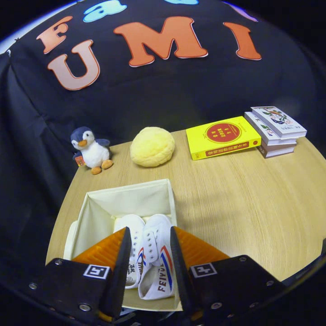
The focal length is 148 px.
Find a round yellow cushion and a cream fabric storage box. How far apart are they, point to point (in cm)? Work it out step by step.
Round yellow cushion: at (152, 146), depth ≈ 48.4 cm
Cream fabric storage box: at (126, 188), depth ≈ 29.4 cm
Gap across the image ≈ 14.2 cm
Depth gap = 48.4 − 29.4 = 19.0 cm
Total distance = √(gap across the image² + depth gap²) = √(14.2² + 19.0²) = 23.7 cm
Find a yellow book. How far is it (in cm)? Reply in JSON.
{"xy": [222, 137], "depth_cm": 47.5}
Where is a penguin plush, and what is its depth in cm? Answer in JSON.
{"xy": [91, 149], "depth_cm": 56.8}
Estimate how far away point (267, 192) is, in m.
0.32
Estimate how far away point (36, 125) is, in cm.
69.1
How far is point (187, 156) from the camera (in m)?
0.54
